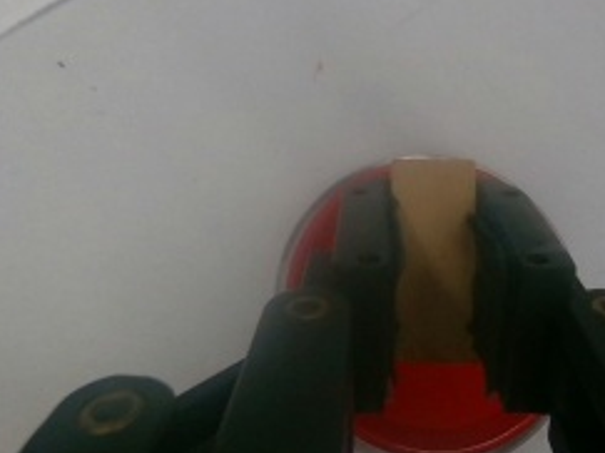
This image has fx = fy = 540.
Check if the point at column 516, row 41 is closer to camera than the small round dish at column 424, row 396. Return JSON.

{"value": false}

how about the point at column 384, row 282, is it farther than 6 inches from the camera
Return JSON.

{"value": false}

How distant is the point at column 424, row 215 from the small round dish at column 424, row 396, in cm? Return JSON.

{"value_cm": 5.5}

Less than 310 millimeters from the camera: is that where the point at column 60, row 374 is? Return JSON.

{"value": true}

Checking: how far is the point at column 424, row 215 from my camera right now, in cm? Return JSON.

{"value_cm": 9.5}

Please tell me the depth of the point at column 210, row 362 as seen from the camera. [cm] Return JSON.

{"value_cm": 14.5}

